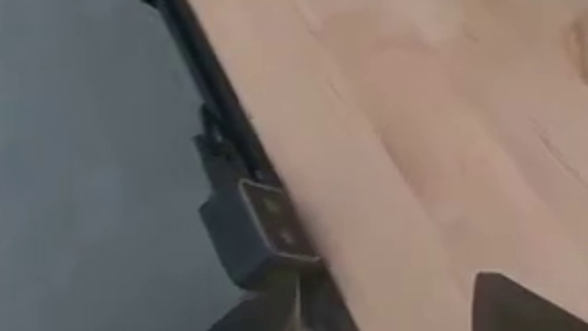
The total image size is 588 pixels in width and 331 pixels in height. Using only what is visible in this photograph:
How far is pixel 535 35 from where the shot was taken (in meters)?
0.312

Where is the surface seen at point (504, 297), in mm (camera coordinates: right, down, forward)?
(30, 19, 93)

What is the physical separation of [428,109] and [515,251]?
82 mm

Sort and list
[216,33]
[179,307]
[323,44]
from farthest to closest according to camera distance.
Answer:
[179,307]
[216,33]
[323,44]

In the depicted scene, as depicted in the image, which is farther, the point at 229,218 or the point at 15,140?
the point at 15,140

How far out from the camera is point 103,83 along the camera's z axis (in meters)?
1.753

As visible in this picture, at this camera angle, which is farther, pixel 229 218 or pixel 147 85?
pixel 147 85

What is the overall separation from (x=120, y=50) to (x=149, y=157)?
329mm

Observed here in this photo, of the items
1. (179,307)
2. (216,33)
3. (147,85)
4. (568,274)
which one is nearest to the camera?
(568,274)

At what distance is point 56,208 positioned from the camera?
1.707 m

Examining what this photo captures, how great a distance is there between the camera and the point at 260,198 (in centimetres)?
31.4

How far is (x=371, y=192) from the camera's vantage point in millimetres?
332

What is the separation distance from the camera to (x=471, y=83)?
0.321 m

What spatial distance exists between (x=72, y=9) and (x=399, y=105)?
1.733m

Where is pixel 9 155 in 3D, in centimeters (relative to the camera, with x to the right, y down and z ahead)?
(-76.8, -2.6, 184.9)

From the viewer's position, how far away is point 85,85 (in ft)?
5.850

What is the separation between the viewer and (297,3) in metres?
0.389

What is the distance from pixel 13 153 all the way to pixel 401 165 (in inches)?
67.77

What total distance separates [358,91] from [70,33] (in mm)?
1674

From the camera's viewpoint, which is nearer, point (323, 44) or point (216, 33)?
point (323, 44)

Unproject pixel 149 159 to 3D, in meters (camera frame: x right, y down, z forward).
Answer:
(-0.342, -0.013, 1.610)

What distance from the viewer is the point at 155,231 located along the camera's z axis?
1540mm

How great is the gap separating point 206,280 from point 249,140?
110.4cm
